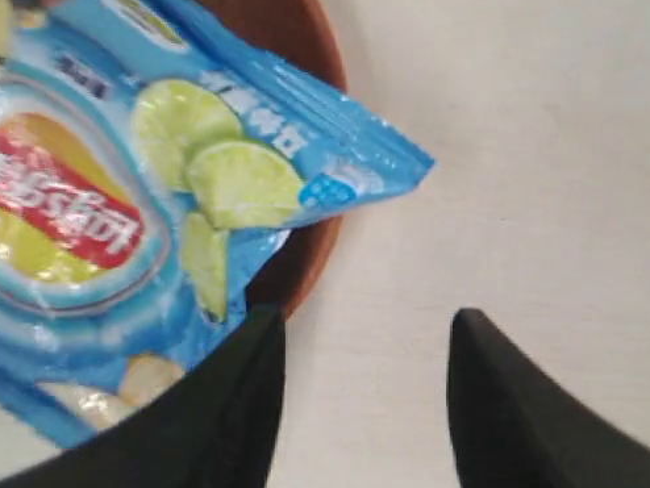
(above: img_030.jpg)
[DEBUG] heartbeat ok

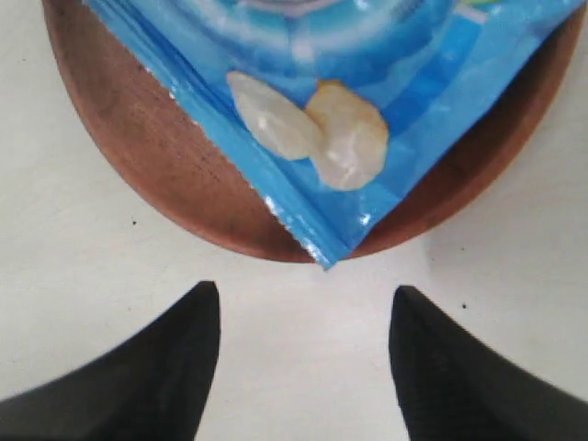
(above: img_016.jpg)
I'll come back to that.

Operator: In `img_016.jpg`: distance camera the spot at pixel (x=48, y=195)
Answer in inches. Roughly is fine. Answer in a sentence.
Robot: Its depth is about 8in.
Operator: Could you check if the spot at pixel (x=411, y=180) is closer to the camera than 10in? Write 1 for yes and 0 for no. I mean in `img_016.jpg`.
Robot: 1
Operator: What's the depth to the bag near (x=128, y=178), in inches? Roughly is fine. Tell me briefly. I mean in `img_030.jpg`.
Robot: Depth: 6in.
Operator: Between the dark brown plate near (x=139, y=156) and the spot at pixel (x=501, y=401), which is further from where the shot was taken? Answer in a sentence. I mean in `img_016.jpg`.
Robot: The dark brown plate near (x=139, y=156) is more distant.
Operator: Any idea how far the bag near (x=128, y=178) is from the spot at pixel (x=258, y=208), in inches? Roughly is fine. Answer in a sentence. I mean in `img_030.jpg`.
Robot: That's roughly 1in.
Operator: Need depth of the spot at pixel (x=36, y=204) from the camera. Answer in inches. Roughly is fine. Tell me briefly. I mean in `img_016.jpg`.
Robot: 8in from the camera.
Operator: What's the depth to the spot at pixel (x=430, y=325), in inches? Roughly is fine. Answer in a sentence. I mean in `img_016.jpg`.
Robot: The depth is 4in.
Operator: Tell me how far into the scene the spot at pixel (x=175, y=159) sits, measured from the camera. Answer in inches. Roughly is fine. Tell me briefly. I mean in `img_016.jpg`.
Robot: About 6in.
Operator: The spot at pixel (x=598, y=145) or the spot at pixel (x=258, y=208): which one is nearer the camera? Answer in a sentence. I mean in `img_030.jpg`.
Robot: Pretty sure it's the spot at pixel (x=258, y=208).
